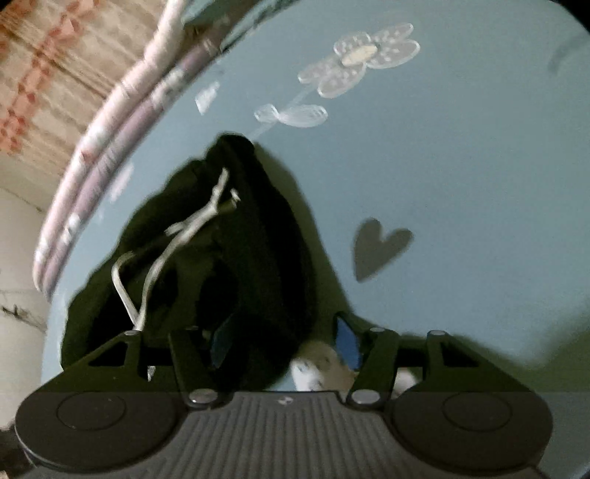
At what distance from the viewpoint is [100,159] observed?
824mm

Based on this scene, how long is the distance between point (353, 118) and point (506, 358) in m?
0.211

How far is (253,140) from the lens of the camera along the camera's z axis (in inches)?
11.54

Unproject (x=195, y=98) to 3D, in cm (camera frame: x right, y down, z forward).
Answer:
(-22.4, -37.4, 56.1)

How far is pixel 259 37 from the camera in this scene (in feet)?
1.737

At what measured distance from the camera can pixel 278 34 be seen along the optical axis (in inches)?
17.84

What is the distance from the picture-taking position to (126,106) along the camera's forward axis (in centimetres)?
72.9

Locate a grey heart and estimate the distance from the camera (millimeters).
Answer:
(380, 251), 155 millimeters

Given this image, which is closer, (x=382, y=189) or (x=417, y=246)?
(x=417, y=246)

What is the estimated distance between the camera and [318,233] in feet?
0.610

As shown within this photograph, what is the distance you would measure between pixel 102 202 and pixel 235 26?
74.9cm

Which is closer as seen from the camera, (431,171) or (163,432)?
(163,432)

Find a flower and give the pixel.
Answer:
(360, 59)

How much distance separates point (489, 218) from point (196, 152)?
0.386 metres

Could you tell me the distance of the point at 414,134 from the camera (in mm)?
169

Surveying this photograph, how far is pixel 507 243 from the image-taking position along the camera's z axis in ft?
0.357

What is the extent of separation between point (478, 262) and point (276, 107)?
0.280 m

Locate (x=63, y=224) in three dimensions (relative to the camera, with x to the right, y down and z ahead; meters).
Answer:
(-1.040, -0.136, 0.948)

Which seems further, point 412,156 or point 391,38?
point 391,38
